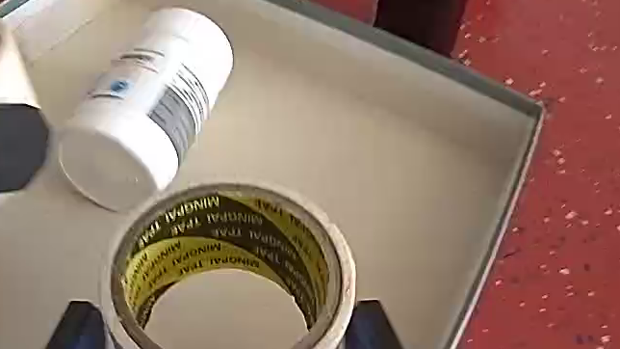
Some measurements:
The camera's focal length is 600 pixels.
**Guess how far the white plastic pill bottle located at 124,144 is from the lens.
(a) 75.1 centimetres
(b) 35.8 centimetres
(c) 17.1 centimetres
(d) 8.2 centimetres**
c

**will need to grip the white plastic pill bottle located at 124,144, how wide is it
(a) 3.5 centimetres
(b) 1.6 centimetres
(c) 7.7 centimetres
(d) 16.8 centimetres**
a

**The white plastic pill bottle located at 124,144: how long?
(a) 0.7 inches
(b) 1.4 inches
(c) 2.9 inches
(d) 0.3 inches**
c

